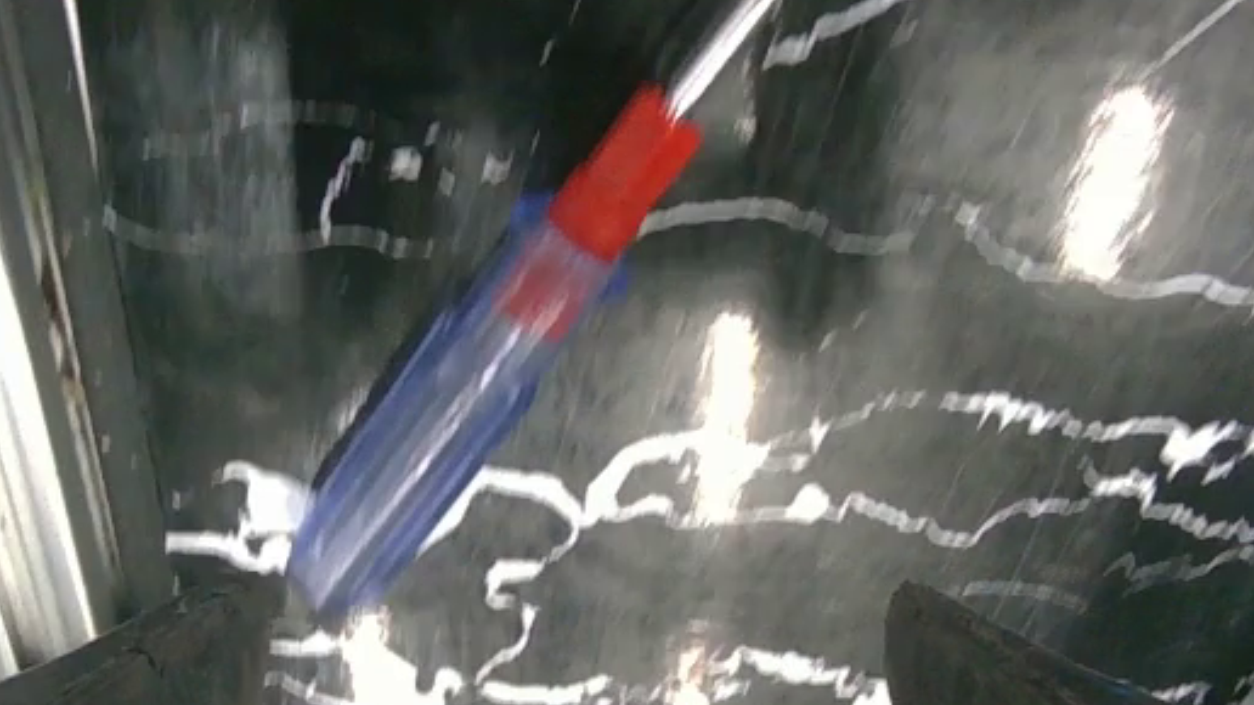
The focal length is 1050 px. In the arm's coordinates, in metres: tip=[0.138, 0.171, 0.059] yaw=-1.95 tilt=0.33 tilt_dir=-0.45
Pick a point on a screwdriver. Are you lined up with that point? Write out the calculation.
Screwdriver: pixel (445, 414)
Where the gripper would land: (569, 447)
Offset right in the picture ≈ -0.020 m
Offset up in the picture ≈ 0.015 m
Picture right, in the arm's axes = (cos(yaw), sin(yaw)) = (cos(-1.95), sin(-1.95)) = (-0.370, -0.929)
Picture up, in the arm's axes = (-sin(yaw), cos(yaw)) = (0.929, -0.370)
Move = offset right × picture right + offset up × picture up = -0.020 × (-0.370, -0.929) + 0.015 × (0.929, -0.370) = (0.021, 0.013) m
Target = tip + move = (0.138, 0.171) + (0.021, 0.013) = (0.159, 0.184) m
Distance to move = √(0.021² + 0.013²) = 0.025 m
Lined up (within 0.02 m)? 0.025 ≥ 0.02, so no
